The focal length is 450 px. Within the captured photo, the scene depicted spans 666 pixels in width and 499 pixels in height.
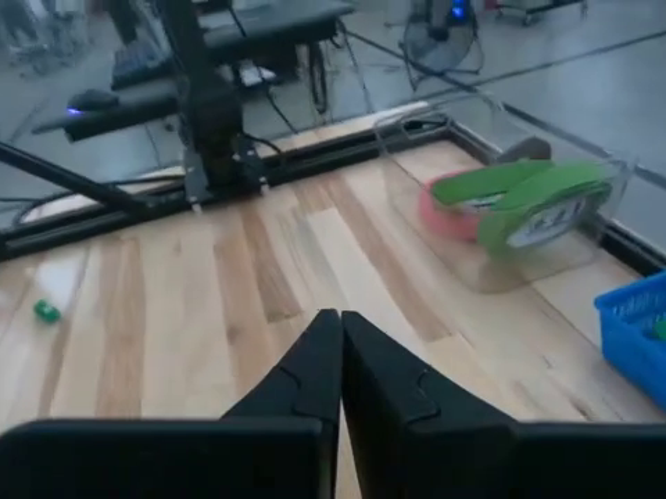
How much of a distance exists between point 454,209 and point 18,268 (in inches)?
23.66

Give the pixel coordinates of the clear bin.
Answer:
(521, 208)

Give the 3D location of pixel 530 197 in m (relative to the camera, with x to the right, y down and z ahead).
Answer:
(0.170, -0.045, 0.403)

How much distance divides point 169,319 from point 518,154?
49.4 centimetres

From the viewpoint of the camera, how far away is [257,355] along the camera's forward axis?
43.4 cm

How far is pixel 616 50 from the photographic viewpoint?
11.400 feet

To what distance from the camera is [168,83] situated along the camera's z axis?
1.06m

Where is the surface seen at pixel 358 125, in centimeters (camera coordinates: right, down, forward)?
(4.6, -22.9, 84.0)

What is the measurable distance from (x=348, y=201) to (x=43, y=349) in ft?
1.38

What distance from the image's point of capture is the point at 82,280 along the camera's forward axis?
0.57 m

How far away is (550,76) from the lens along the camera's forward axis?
3.23 meters

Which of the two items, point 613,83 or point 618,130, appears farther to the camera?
point 613,83

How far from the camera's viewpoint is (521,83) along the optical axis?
3.21 meters

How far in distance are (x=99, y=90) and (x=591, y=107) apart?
9.063ft

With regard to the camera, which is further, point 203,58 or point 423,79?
point 423,79

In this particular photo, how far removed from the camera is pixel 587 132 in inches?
99.29

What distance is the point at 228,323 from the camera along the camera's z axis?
47.5 cm

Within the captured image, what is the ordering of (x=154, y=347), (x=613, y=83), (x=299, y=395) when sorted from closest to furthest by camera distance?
(x=299, y=395) → (x=154, y=347) → (x=613, y=83)
